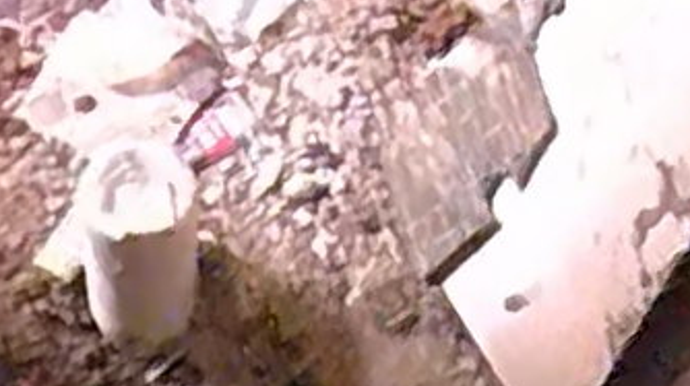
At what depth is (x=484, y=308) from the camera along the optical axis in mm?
1047

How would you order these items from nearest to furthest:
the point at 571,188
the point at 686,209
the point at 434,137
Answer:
the point at 686,209, the point at 571,188, the point at 434,137

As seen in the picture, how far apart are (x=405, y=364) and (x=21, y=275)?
32.1 cm

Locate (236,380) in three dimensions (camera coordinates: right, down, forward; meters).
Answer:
(-0.091, 0.158, 1.133)

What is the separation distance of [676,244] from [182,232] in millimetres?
359

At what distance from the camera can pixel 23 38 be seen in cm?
118.5

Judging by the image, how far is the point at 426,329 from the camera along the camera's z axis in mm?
1087

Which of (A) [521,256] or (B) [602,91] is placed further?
(A) [521,256]

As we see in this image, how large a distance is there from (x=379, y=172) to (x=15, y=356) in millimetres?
333

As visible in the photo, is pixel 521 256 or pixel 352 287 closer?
pixel 521 256

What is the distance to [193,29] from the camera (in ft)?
3.941

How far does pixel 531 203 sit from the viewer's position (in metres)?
0.987

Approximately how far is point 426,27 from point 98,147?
31.7cm

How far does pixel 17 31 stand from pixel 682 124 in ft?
1.998

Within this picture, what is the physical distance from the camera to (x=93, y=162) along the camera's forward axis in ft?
3.677

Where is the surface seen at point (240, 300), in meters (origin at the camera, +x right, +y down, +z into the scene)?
(-0.087, 0.090, 1.122)

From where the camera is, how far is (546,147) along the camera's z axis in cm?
96.6

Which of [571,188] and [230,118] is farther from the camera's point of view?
[230,118]

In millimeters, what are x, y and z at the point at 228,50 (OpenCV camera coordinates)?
(-104, -127, 1195)

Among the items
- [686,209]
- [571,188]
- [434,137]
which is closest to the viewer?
[686,209]

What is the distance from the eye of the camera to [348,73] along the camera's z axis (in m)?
1.191

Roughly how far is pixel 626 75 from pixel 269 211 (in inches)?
13.91

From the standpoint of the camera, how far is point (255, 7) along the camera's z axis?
1.213m
